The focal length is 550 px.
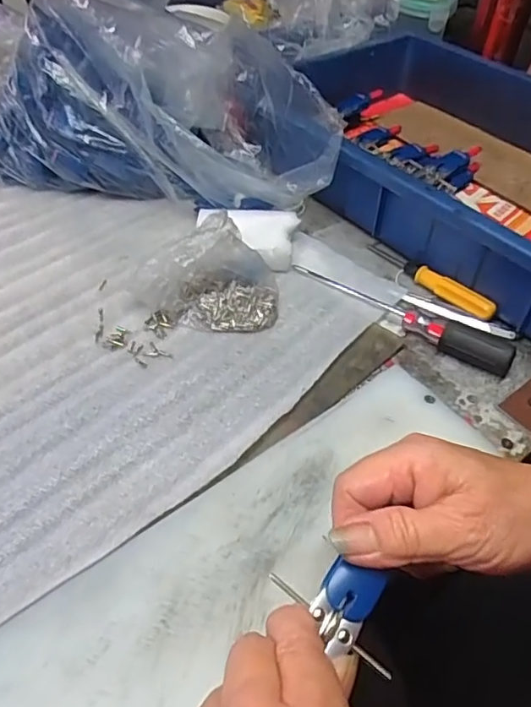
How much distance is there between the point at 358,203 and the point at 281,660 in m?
0.39

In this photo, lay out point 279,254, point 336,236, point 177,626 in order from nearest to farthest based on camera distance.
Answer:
point 177,626
point 279,254
point 336,236

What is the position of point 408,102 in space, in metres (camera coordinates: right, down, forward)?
(0.182, -0.319, 0.686)

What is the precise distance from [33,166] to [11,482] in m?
0.31

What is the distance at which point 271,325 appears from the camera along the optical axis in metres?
0.40

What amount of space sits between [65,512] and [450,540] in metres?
0.20

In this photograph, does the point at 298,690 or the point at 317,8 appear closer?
the point at 298,690

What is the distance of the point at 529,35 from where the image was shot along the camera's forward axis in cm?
225.0

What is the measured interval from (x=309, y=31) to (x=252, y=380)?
478mm

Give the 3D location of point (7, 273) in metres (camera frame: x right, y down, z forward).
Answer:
(-0.203, -0.063, 0.433)

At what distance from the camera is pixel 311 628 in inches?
8.05

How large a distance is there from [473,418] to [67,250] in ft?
1.11

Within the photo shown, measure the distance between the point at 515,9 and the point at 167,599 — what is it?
66.3cm

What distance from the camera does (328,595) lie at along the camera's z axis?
0.743 ft

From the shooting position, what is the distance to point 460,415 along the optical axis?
358mm

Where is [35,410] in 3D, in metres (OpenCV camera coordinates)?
(-0.143, 0.035, 0.346)

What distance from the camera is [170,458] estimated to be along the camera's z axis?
1.072 feet

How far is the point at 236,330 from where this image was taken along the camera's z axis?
40.0cm

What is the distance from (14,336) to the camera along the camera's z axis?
0.39 metres

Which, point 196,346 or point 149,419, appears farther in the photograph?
point 196,346

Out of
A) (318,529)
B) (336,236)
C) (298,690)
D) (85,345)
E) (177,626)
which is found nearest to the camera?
(298,690)

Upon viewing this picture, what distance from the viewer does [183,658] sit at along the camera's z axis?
253 mm

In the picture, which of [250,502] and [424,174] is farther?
[424,174]
